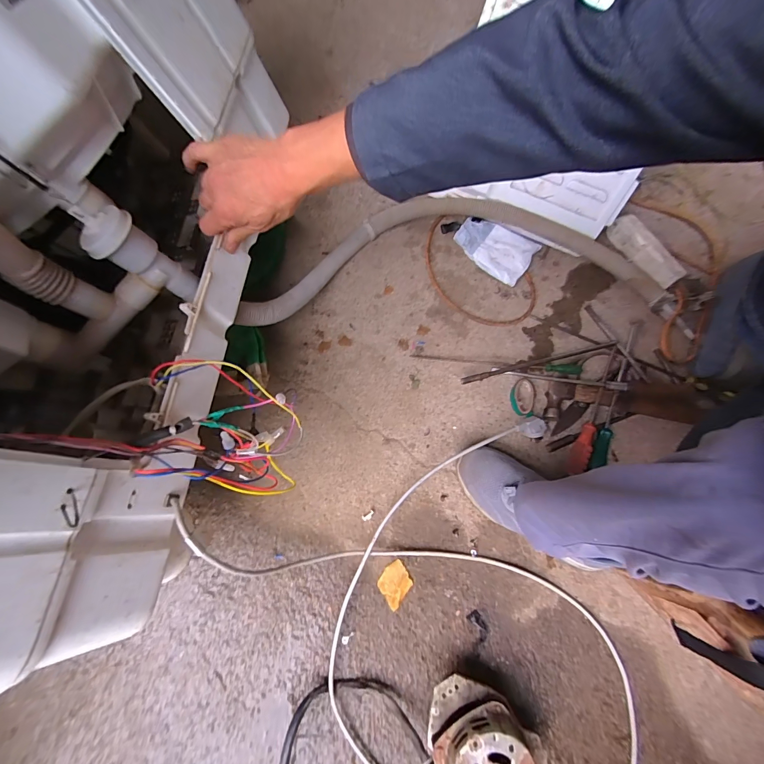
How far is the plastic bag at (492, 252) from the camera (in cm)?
73.3
